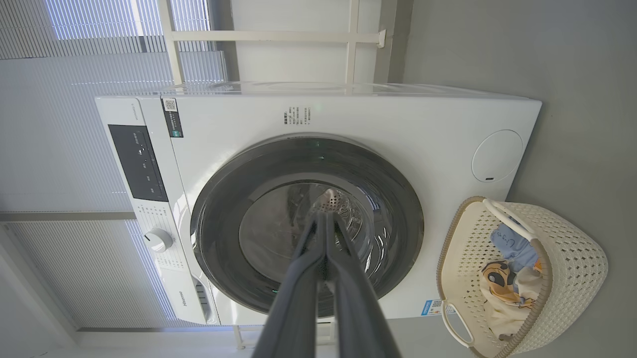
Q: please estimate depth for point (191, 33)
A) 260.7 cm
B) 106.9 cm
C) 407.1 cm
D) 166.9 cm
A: B
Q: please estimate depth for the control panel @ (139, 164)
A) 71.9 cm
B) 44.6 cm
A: B
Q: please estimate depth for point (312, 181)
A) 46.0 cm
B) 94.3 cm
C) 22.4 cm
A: A
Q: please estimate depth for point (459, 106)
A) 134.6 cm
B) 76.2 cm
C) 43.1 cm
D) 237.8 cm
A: C
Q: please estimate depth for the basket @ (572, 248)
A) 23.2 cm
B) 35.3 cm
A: B
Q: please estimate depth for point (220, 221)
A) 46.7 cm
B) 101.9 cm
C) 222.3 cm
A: A
